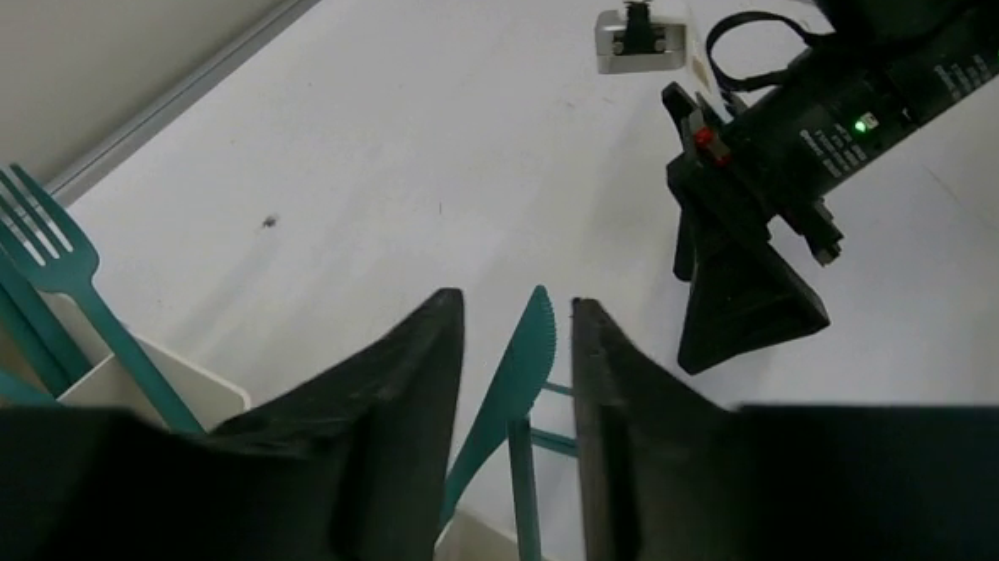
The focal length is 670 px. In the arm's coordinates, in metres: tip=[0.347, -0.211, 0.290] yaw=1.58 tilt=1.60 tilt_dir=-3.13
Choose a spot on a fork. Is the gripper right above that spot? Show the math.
Fork: pixel (54, 255)
Where the gripper would land: (513, 401)
Error right in the picture ≈ -0.170 m
Error up in the picture ≈ 0.066 m
Picture right, in the arm's axes = (cos(yaw), sin(yaw)) = (cos(1.58), sin(1.58)) = (-0.009, 1.000)
Picture up, in the arm's axes = (-sin(yaw), cos(yaw)) = (-1.000, -0.009)
Move = error right × picture right + error up × picture up = -0.170 × (-0.009, 1.000) + 0.066 × (-1.000, -0.009) = (-0.064, -0.171) m
Target = tip + move = (0.347, -0.211) + (-0.064, -0.171) = (0.283, -0.382) m
Distance to move = √((-0.064)² + (-0.171)²) = 0.183 m
Lined up (within 0.02 m)? 0.183 ≥ 0.02, so no
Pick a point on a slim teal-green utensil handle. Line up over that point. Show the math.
Slim teal-green utensil handle: pixel (114, 333)
Where the gripper would land: (513, 401)
Error right in the picture ≈ -0.150 m
Error up in the picture ≈ 0.046 m
Picture right, in the arm's axes = (cos(yaw), sin(yaw)) = (cos(1.58), sin(1.58)) = (-0.009, 1.000)
Picture up, in the arm's axes = (-sin(yaw), cos(yaw)) = (-1.000, -0.009)
Move = error right × picture right + error up × picture up = -0.150 × (-0.009, 1.000) + 0.046 × (-1.000, -0.009) = (-0.045, -0.150) m
Target = tip + move = (0.347, -0.211) + (-0.045, -0.150) = (0.302, -0.361) m
Distance to move = √((-0.045)² + (-0.150)²) = 0.157 m
Lined up before moving (within 0.02 m)? 0.157 ≥ 0.02, so no
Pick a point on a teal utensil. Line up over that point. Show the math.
Teal utensil: pixel (12, 392)
Where the gripper would land: (513, 401)
Error right in the picture ≈ -0.170 m
Error up in the picture ≈ 0.019 m
Picture right, in the arm's axes = (cos(yaw), sin(yaw)) = (cos(1.58), sin(1.58)) = (-0.009, 1.000)
Picture up, in the arm's axes = (-sin(yaw), cos(yaw)) = (-1.000, -0.009)
Move = error right × picture right + error up × picture up = -0.170 × (-0.009, 1.000) + 0.019 × (-1.000, -0.009) = (-0.017, -0.170) m
Target = tip + move = (0.347, -0.211) + (-0.017, -0.170) = (0.330, -0.381) m
Distance to move = √((-0.017)² + (-0.170)²) = 0.171 m
Lined up before moving (within 0.02 m)? 0.171 ≥ 0.02, so no
